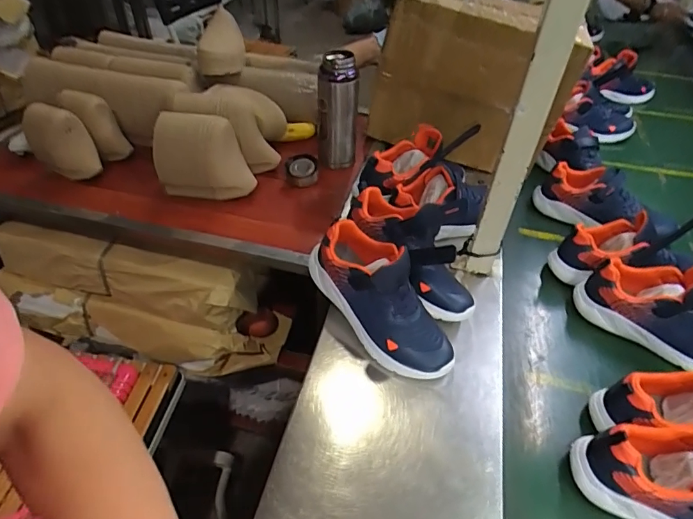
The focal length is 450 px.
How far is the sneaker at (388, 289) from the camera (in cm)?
63.6
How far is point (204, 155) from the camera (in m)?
0.806
